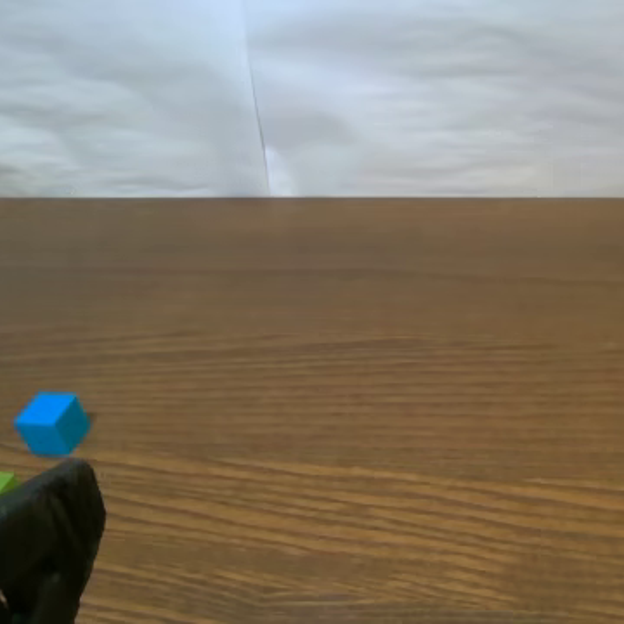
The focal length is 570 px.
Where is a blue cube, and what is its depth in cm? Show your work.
Pixel: (52, 423)
Edge pixels: (29, 446), (77, 399)
Apparent size = √((77 - 29)² + (446 - 399)²) = 67 px
Actual size ≈ 3.9 cm
Depth = focal length · actual size / apparent size = 570 · 3.9 / 67 = 33.2 cm
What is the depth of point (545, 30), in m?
0.519
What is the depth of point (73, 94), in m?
0.624
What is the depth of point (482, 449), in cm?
32.8
